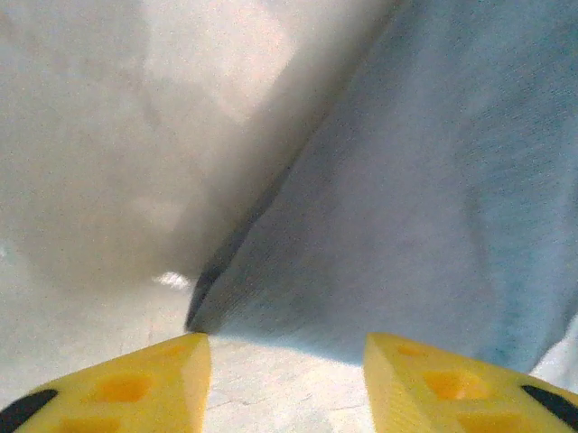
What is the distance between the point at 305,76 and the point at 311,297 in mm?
72

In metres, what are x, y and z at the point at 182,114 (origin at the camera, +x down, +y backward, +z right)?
(-0.023, -0.079, -0.022)

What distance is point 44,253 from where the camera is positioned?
8.0 centimetres

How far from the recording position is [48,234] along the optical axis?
7.8cm

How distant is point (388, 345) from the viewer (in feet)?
0.265

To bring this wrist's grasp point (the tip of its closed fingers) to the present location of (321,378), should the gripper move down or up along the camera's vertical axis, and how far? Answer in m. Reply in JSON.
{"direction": "down", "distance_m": 0.044}

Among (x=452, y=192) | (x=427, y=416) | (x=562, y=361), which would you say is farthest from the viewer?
(x=562, y=361)

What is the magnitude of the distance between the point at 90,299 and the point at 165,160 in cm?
4.3

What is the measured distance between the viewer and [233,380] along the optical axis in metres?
0.140

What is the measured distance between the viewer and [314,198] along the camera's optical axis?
10.5cm

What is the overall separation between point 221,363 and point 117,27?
111 millimetres

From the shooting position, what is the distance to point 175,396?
6.8cm

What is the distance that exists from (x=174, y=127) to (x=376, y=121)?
5.5 centimetres

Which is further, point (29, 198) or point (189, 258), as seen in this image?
point (189, 258)

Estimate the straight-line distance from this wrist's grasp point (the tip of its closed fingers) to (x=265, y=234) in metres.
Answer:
0.033

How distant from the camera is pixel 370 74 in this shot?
9.4 centimetres

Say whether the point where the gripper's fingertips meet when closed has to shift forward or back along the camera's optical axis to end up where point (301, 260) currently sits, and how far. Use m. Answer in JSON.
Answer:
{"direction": "forward", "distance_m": 0.021}

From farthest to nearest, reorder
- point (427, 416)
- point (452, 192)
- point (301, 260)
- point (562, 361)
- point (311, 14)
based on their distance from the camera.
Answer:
point (562, 361), point (452, 192), point (301, 260), point (311, 14), point (427, 416)

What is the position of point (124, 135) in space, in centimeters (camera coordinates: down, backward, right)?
(-1.8, -7.5, -3.4)

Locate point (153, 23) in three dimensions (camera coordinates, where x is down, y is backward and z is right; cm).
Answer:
(-3.7, -6.8, -2.5)

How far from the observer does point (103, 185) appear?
0.257ft

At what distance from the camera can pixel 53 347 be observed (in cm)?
9.4

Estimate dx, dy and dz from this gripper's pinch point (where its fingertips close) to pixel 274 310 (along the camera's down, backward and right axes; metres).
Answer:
(-0.005, -0.022, -0.004)

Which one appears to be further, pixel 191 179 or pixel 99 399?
pixel 191 179

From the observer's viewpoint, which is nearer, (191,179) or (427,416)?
(427,416)

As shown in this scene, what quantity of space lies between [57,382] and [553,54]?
174 millimetres
